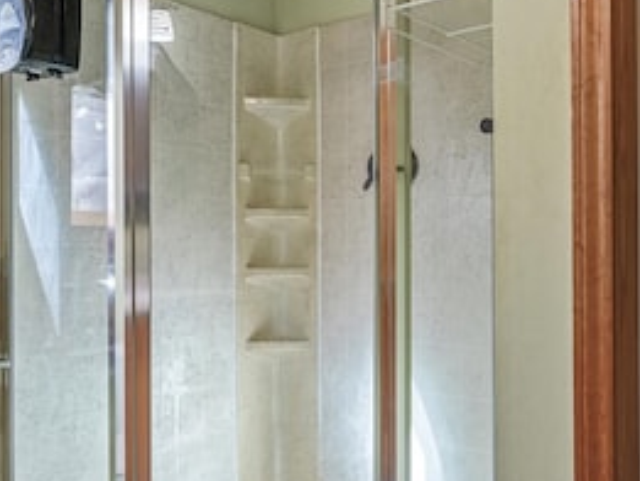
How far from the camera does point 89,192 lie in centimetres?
186

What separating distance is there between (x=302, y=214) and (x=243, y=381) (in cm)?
60

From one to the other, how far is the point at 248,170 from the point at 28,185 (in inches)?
27.1

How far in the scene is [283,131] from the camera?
239 centimetres

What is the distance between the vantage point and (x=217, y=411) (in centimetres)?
230

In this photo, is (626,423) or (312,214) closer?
(626,423)

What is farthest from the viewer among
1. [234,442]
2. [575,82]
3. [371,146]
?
[234,442]

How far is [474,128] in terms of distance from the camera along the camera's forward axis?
1.98 meters

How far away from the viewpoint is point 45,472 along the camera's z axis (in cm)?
196

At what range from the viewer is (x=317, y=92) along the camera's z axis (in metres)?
2.31

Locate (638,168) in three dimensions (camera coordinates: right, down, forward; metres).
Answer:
(0.53, -0.12, 1.04)

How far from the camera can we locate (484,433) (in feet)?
6.58

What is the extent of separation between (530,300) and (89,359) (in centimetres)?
127

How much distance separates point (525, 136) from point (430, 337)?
107 cm

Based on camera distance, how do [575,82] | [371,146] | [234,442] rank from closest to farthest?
[575,82] → [371,146] → [234,442]

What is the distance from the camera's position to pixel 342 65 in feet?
7.29

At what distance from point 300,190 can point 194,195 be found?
35 cm

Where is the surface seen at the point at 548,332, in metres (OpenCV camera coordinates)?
(0.34, 0.14, 0.95)

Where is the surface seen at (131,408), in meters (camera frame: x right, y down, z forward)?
(-0.43, 0.41, 1.73)

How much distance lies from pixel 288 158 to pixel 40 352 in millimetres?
952

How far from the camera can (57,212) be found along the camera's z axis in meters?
1.95

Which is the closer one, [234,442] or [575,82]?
[575,82]
